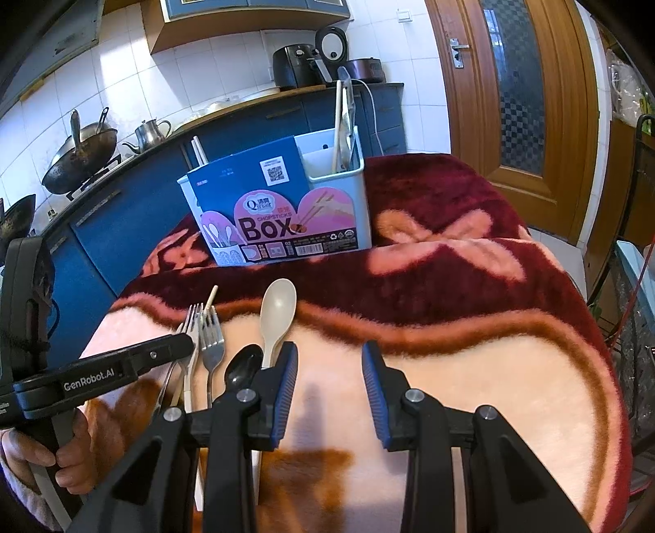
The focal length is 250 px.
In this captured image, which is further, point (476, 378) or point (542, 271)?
point (542, 271)

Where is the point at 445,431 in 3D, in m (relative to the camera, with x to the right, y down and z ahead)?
(0.034, 0.043, 0.058)

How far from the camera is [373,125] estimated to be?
1055 millimetres

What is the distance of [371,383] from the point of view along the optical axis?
9.4cm

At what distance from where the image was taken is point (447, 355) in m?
0.139

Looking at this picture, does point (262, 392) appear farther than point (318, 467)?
No

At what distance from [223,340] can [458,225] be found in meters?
0.265

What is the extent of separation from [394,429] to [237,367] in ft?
0.397

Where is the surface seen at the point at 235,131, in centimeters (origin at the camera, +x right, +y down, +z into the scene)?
(-28.1, -46.4, 62.2)

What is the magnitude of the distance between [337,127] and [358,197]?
3.06 inches

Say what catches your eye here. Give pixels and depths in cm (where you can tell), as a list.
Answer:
- black spoon (244, 367): 15.4 cm
- wire rack (601, 279)
- fleece blanket (471, 369): 12.7 cm
- beige spoon (281, 308): 18.9 cm
- tall utensil (344, 119): 20.4 cm
- holder (340, 181): 20.1 cm

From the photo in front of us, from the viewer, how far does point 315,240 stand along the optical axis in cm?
23.7

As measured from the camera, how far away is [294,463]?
110mm

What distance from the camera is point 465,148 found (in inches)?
42.70

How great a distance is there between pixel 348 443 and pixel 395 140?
58.78 inches

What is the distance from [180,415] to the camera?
0.063 m

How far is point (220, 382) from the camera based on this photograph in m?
0.159

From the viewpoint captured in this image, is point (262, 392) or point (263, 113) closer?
point (262, 392)
